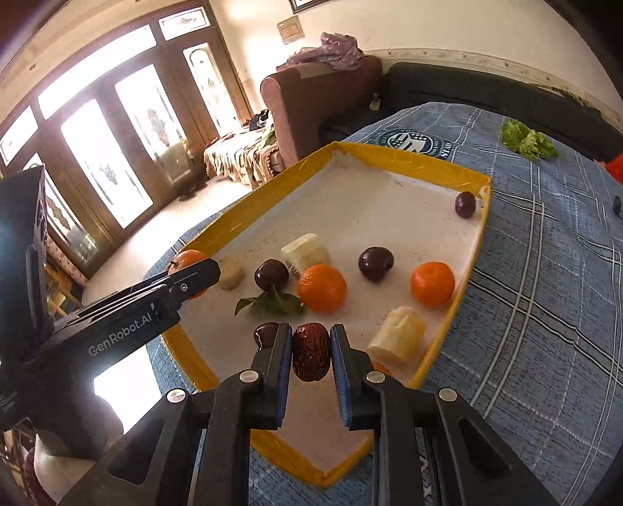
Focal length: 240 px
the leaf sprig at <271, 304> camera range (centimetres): 19.7
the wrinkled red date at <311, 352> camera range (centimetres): 10.9
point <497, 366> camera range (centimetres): 12.1
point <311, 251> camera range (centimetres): 19.1
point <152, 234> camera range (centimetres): 215.5
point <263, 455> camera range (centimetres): 9.2
